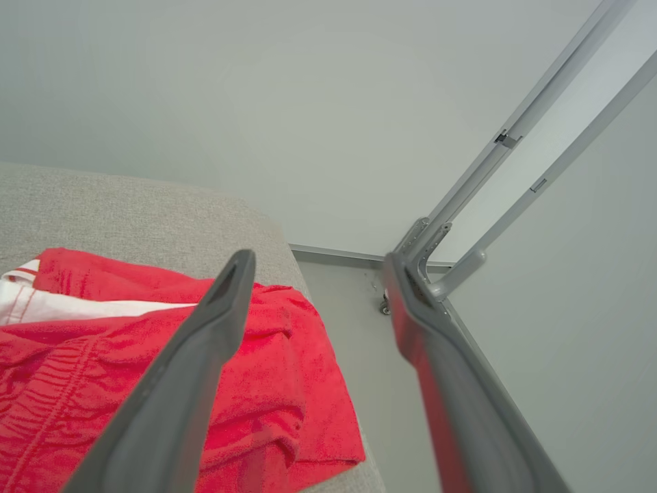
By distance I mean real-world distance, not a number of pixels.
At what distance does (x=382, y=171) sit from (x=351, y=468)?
65.2 cm

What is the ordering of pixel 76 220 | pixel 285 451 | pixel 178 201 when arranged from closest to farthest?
pixel 285 451
pixel 76 220
pixel 178 201

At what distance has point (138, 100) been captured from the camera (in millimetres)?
516

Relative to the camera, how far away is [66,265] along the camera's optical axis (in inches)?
7.70

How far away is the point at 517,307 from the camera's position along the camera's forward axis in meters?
0.786

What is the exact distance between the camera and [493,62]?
2.149 ft

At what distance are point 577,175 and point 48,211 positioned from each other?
0.858 meters

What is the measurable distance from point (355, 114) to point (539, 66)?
1.267ft

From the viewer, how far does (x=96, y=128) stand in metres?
0.523

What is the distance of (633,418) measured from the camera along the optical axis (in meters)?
0.563

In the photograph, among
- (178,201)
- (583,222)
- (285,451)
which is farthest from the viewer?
(583,222)

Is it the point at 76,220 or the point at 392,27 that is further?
the point at 392,27

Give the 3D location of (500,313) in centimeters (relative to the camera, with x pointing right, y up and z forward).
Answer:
(42.3, -16.5, 81.9)

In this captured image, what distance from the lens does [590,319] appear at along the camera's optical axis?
650 mm

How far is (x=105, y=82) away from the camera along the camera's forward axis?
0.483 m

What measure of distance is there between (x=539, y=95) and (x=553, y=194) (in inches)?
8.29

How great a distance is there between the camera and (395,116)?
680 mm

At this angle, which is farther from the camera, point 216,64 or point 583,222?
point 583,222

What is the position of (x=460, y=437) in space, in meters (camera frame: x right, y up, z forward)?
(0.024, -0.034, 0.060)

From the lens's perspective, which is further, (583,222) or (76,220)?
(583,222)

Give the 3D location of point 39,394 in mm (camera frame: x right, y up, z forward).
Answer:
(-126, -65, 139)

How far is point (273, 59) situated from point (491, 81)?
1.503 feet
